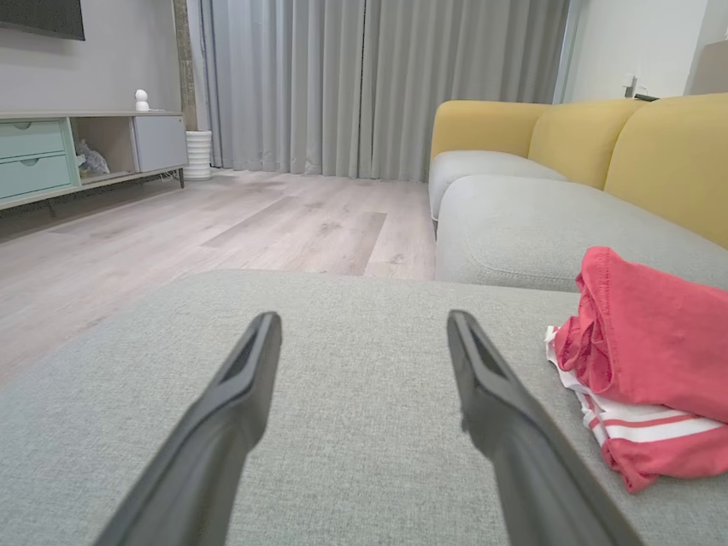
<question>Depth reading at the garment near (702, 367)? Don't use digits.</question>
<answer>Twenty-five centimetres.</answer>
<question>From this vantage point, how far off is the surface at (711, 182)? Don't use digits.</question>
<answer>Ninety-nine centimetres.</answer>
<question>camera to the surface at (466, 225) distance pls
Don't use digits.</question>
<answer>Ninety-four centimetres.</answer>
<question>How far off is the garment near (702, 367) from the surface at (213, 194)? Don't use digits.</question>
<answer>Two hundred eighty-seven centimetres.</answer>
